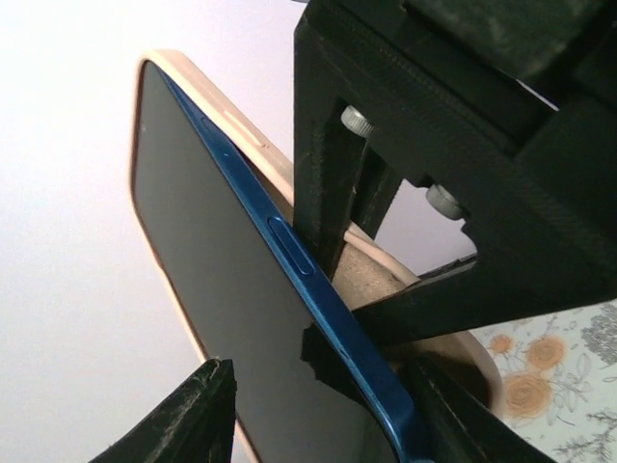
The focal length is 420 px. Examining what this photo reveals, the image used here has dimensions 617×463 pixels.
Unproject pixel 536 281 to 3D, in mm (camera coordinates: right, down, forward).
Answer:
(30, 7, 55)

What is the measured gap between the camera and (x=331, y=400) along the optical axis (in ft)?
0.32

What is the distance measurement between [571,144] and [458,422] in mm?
42

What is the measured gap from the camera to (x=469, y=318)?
2.68 inches

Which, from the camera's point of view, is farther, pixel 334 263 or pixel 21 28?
pixel 21 28

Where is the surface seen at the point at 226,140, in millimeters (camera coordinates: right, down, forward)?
(-24, -26, 120)

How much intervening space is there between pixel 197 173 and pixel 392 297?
74 millimetres

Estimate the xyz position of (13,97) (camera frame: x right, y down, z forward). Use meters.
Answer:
(-0.232, -0.105, 0.325)

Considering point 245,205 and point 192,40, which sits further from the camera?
point 192,40

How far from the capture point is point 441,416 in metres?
0.07

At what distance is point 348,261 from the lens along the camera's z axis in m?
0.11

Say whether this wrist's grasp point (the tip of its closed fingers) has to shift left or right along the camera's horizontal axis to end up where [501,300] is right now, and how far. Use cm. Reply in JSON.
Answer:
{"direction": "right", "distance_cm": 2.7}

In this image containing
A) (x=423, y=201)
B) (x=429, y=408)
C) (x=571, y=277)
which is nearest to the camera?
(x=571, y=277)

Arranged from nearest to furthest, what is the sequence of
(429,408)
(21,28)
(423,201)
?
1. (429,408)
2. (21,28)
3. (423,201)

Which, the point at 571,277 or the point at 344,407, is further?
the point at 344,407

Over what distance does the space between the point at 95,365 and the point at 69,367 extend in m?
0.02

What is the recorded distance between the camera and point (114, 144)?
0.35 metres

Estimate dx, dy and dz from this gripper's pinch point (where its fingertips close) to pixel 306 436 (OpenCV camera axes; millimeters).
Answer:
(-2, 22, 19)

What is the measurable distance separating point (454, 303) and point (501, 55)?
39 millimetres

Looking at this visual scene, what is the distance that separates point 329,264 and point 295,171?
28 mm

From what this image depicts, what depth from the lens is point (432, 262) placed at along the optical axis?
0.47m

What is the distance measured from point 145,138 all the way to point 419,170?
12.5 centimetres

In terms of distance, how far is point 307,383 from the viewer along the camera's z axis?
0.10 meters

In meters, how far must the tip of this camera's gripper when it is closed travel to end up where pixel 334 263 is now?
0.03

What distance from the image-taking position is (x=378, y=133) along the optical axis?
0.07 m

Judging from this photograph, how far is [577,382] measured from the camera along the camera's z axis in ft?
0.99

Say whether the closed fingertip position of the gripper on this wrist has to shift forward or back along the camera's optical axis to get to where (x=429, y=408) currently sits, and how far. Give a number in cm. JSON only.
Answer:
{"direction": "back", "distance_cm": 2.3}
